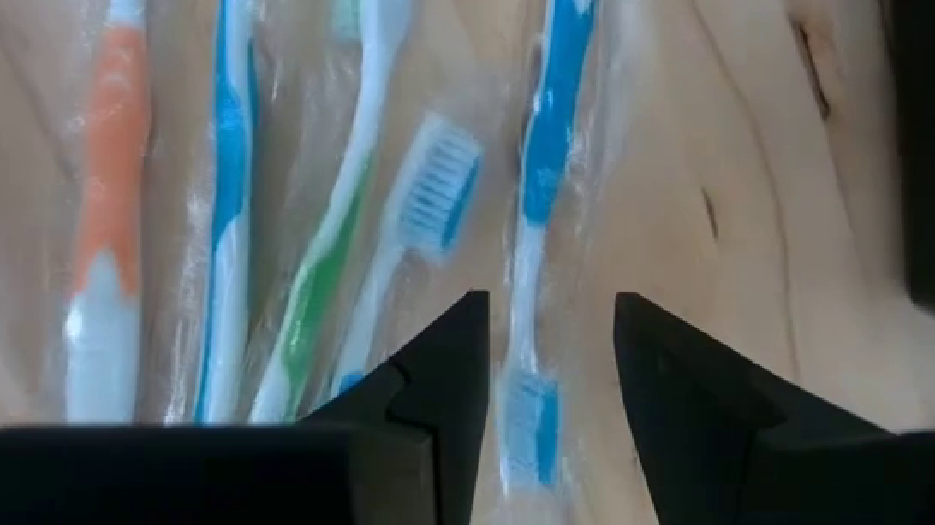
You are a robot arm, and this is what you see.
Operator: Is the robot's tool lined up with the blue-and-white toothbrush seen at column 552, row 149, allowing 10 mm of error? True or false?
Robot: False
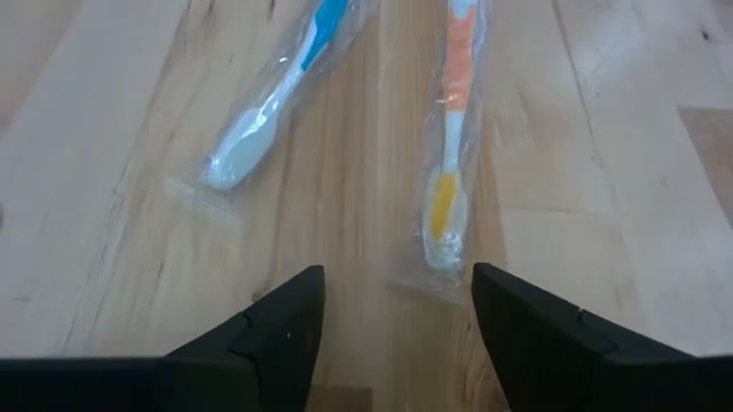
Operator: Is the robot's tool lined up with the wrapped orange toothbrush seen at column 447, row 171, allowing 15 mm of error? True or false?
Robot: False
